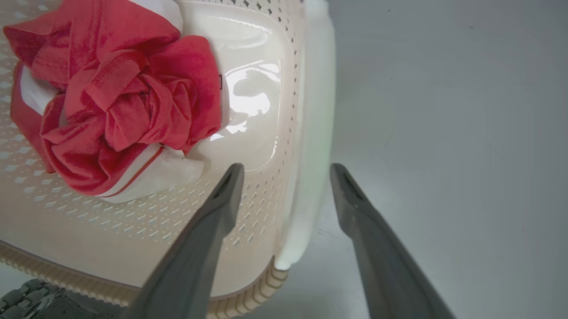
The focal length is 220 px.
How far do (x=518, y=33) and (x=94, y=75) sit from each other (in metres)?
0.419

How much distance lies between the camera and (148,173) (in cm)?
23.5

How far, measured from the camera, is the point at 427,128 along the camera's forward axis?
256 mm

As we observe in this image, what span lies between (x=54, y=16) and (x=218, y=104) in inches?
6.91

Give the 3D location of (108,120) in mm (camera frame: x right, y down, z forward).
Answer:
(-151, -32, 187)

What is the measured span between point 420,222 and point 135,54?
1.265 ft

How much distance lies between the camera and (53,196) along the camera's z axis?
21.7 cm

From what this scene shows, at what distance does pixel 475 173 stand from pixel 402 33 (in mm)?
193

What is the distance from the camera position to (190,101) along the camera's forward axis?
0.794ft

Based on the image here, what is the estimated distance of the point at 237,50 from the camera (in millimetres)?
261

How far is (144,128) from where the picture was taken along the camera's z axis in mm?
206

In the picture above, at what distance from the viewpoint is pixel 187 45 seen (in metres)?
0.244

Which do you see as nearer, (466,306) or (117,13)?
(117,13)

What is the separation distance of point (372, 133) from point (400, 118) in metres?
0.035

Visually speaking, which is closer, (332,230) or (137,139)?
(137,139)

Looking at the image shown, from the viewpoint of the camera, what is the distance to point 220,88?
275 mm

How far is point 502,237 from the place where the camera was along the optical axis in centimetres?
28.4

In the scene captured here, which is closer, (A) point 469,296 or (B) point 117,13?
(B) point 117,13

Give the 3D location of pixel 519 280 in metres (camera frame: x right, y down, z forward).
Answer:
(0.352, 0.184, 0.300)

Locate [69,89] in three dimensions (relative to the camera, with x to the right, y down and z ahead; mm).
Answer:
(-187, -60, 185)

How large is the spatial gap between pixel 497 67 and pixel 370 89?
0.137m
